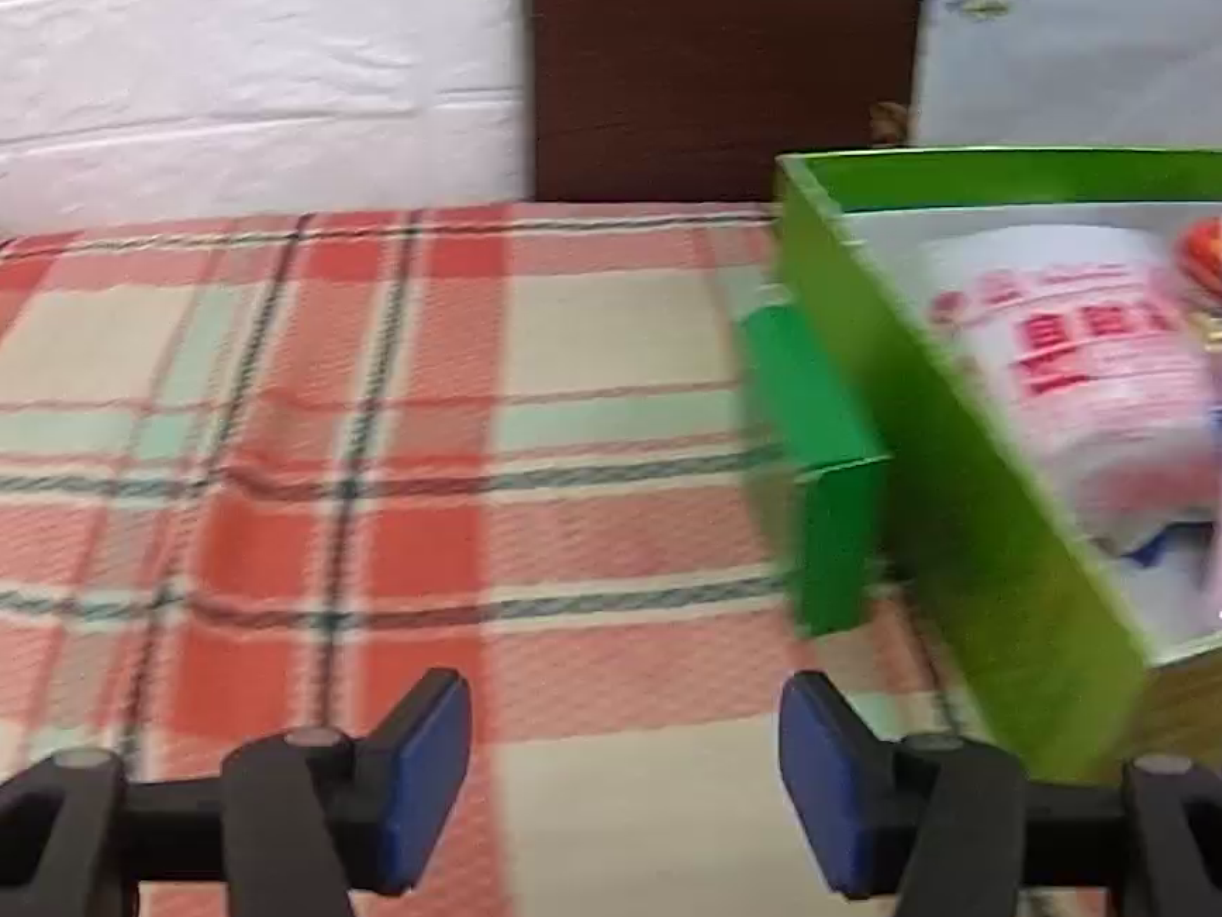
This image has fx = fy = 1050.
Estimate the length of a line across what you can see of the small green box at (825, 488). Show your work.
Real span ~ 8.5 cm
Opposite edges: (770, 298), (864, 620)
Span in pixels = sqrt((864 - 770)**2 + (620 - 298)**2) = 335 px
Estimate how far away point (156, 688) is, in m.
0.24
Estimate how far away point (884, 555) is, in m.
0.28
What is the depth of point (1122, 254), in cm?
27.6
